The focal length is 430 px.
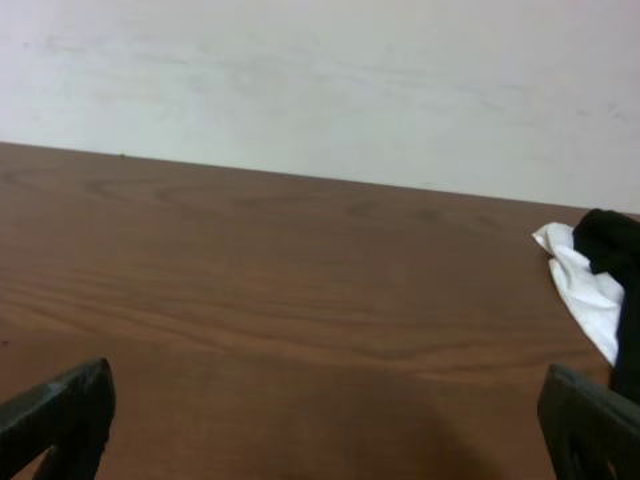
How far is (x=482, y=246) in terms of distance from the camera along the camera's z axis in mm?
482

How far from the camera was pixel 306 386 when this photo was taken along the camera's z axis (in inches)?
11.84

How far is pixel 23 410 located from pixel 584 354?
0.390 meters

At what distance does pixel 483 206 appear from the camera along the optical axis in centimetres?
57.1

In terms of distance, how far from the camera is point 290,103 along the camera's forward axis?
1.821ft

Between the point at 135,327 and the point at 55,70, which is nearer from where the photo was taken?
the point at 135,327

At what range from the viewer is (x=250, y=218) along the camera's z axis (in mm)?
492

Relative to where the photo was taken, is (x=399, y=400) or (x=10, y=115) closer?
(x=399, y=400)

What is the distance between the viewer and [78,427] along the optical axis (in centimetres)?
8.4

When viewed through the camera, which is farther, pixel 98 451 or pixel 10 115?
pixel 10 115

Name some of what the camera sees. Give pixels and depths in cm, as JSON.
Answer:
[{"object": "white garment", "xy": [584, 294], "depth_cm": 40.5}]

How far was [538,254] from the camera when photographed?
47.8cm

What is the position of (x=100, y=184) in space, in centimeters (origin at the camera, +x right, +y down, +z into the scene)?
(-27.0, -6.8, 53.4)

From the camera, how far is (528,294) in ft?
1.353

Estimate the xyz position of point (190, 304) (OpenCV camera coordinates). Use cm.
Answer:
(-10.8, 5.4, 36.1)

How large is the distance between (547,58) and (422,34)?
0.150 metres

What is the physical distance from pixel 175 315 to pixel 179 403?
86 mm

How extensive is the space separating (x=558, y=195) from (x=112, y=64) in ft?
2.031
